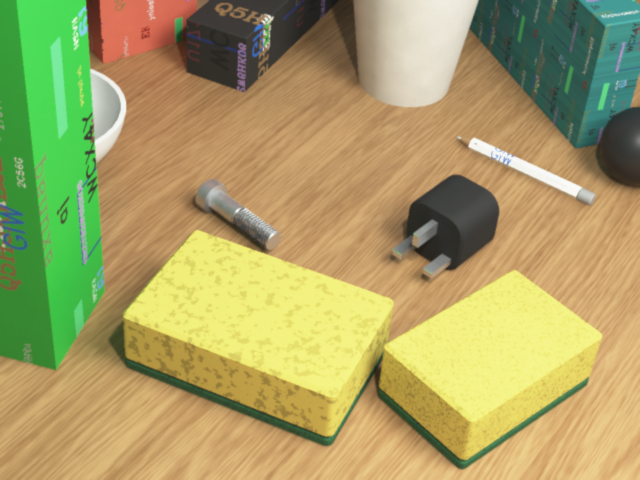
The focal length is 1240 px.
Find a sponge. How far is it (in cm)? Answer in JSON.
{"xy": [487, 367], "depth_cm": 58.9}
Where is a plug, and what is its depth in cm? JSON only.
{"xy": [450, 224], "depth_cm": 67.4}
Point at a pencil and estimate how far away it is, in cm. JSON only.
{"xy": [529, 170], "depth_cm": 76.2}
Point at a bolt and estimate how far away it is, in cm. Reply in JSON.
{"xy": [235, 213], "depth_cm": 70.1}
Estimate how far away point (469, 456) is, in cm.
58.3
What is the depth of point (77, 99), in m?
0.57
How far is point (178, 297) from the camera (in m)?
0.61
